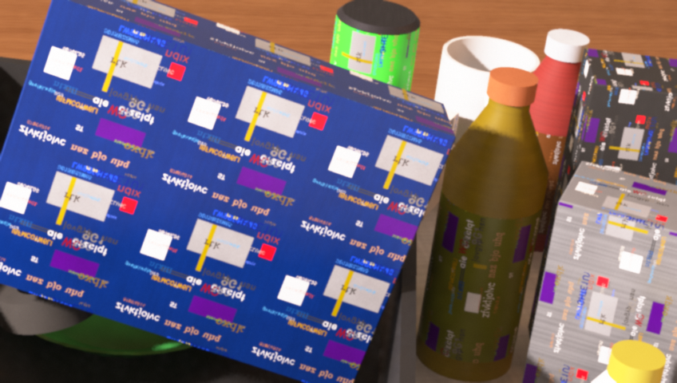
Measured from the camera, the bottle seen at (484,236) is 104.1 cm away.
Of the surface at (412,21) and the surface at (461,277), the shallower in depth is the surface at (461,277).
The surface at (455,71) and the surface at (659,357) differ in depth, and the closer of them is the surface at (659,357).
